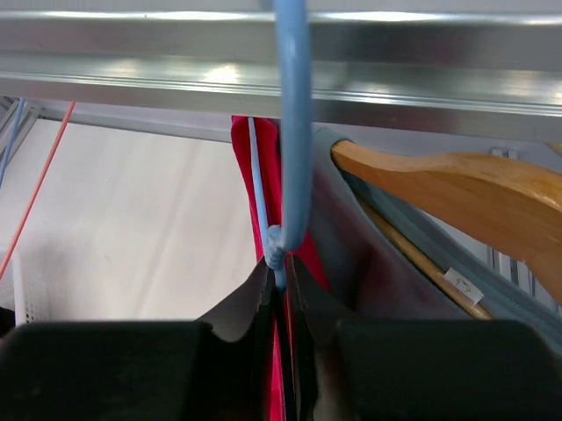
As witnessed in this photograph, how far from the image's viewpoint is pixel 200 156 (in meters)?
0.685

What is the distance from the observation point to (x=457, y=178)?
0.115 metres

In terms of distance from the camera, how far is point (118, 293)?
0.594 metres

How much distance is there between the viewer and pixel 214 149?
68.7cm

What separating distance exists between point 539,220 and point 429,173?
1.42 inches

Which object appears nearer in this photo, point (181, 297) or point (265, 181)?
point (265, 181)

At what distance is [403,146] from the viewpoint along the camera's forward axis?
576 millimetres

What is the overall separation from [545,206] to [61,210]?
78.6 cm

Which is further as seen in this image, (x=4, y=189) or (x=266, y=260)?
(x=4, y=189)

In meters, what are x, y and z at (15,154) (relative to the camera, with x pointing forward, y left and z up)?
(0.765, 0.606, 0.134)

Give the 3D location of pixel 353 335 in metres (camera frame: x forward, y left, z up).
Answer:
(0.038, -0.008, -0.014)

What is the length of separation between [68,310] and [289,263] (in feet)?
2.044

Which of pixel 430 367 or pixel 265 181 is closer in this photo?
pixel 430 367

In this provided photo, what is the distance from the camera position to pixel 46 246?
2.150 feet

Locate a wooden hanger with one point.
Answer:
(439, 175)

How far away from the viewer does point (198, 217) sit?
24.78 inches

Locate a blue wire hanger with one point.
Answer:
(290, 132)

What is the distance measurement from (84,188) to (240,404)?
0.752 metres

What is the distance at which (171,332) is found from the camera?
0.120ft
